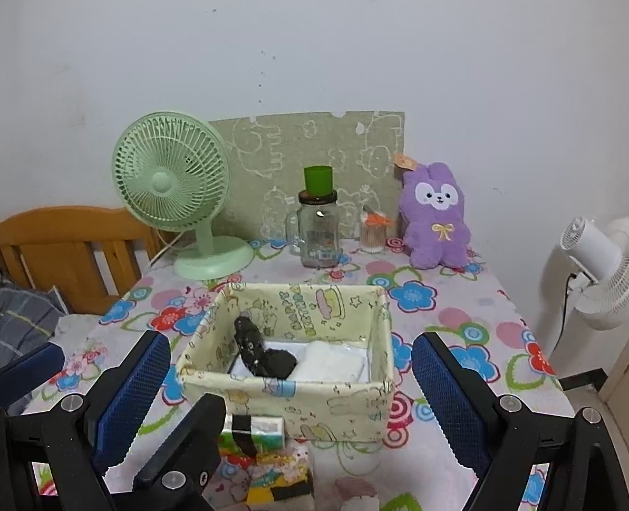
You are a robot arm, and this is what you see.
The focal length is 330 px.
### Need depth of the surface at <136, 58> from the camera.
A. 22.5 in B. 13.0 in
A

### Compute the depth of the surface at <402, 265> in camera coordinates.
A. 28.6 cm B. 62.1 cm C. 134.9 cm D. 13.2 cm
B

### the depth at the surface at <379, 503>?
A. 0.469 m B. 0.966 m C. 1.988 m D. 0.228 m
D

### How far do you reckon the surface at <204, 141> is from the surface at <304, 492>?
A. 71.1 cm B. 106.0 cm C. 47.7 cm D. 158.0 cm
C

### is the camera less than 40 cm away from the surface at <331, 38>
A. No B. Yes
A

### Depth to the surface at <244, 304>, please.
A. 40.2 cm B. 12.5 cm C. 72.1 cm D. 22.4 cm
A

